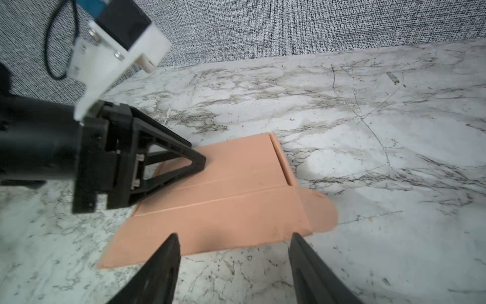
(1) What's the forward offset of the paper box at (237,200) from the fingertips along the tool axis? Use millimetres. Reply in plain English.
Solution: 48 mm forward.
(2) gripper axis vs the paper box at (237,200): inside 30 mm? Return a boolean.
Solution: true
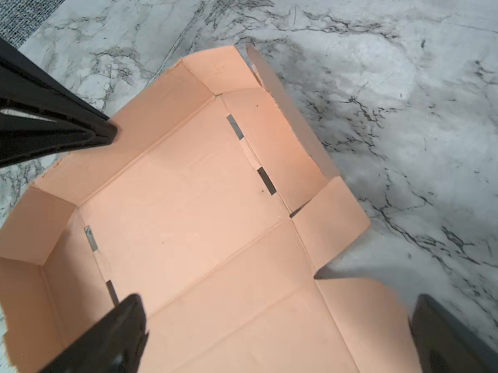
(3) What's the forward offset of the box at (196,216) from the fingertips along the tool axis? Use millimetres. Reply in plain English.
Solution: 112 mm forward.
